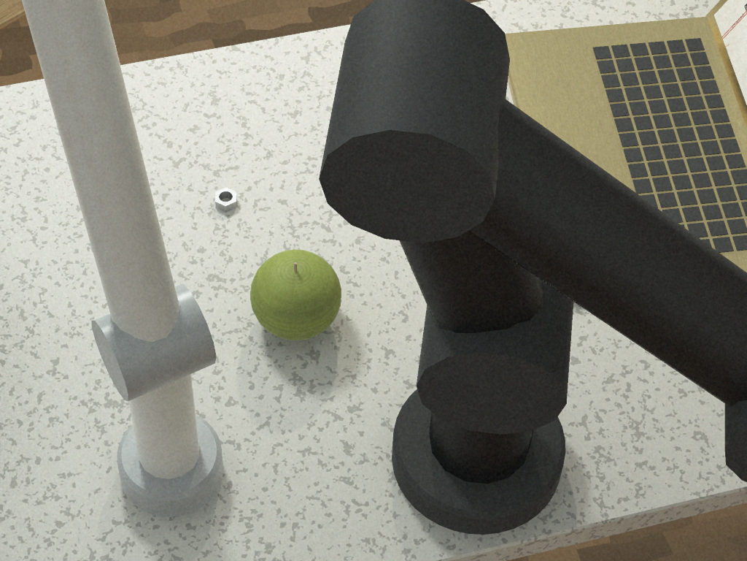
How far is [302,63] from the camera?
5.414 ft

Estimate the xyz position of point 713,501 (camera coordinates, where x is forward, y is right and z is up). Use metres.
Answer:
(1.389, 0.284, -0.184)

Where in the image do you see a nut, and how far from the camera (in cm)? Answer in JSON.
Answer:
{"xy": [224, 195], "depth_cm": 154.4}

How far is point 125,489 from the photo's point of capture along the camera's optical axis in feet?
4.44

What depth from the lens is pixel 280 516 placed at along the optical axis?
1358 mm

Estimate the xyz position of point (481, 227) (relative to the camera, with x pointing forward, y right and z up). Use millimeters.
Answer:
(1064, 69, 34)

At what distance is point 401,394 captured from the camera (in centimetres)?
143.0

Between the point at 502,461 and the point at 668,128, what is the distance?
17.41 inches

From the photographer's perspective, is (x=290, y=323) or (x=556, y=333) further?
(x=290, y=323)

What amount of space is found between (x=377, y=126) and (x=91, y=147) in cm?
20.8

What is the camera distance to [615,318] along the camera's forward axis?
43.59 inches

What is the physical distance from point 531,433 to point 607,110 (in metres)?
0.42

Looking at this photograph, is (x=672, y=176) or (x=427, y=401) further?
(x=672, y=176)

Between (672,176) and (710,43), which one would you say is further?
(710,43)

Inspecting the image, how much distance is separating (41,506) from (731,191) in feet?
2.27

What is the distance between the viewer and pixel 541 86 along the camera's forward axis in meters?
1.63

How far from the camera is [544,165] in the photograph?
3.437 ft

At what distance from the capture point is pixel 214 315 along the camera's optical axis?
1471mm
